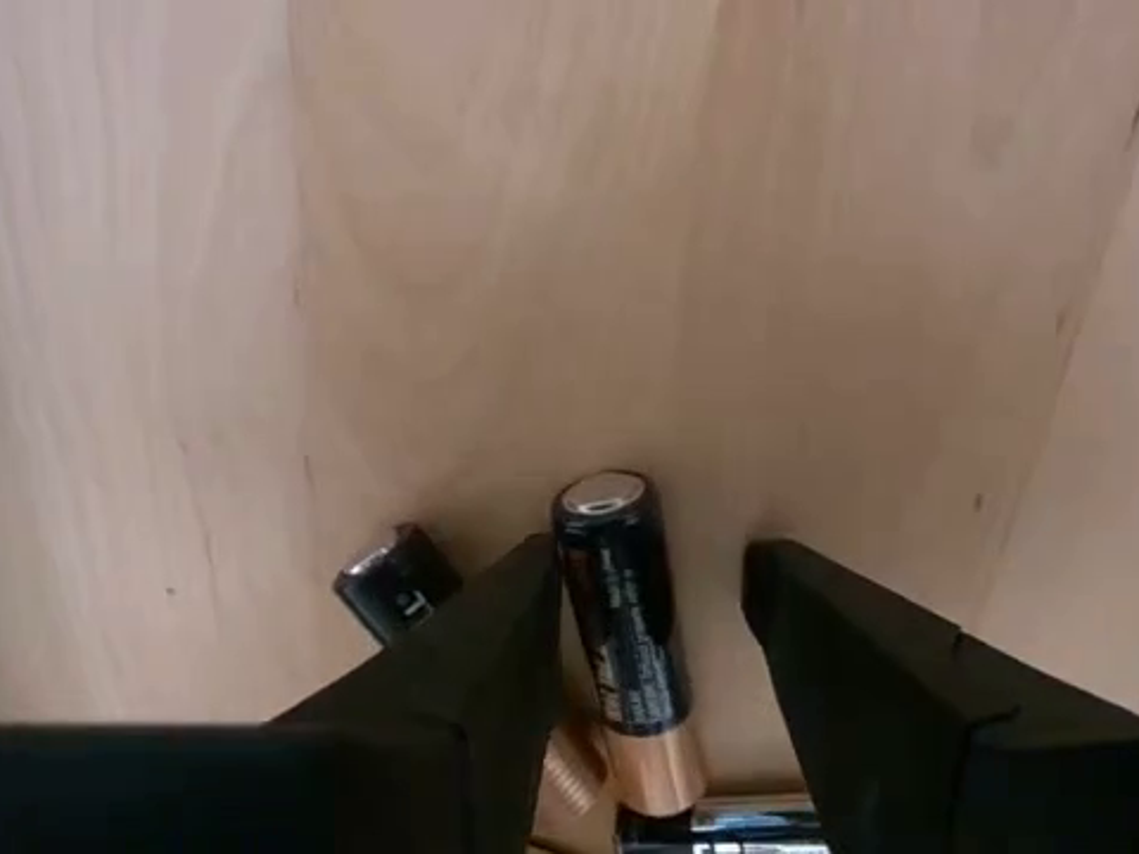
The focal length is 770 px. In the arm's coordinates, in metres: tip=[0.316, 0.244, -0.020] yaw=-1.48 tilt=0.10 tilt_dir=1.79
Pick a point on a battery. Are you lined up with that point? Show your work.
Battery: pixel (622, 620)
Going straight down, the gripper lands at: (677, 568)
Offset right in the image ~ -0.007 m
Offset up in the image ~ 0.003 m
Image right, in the arm's axes = (cos(yaw), sin(yaw)) = (cos(-1.48), sin(-1.48)) = (0.091, -0.996)
Image up, in the arm's axes = (-sin(yaw), cos(yaw)) = (0.996, 0.091)
Move = offset right * image right + offset up * image up = -0.007 * (0.091, -0.996) + 0.003 * (0.996, 0.091) = (0.002, 0.007) m
Target = tip + move = (0.316, 0.244) + (0.002, 0.007) = (0.318, 0.251) m
Length of the move = sqrt(0.002**2 + 0.007**2) = 0.007 m
Lined up (within 0.02 m)? 0.007 < 0.02, so yes
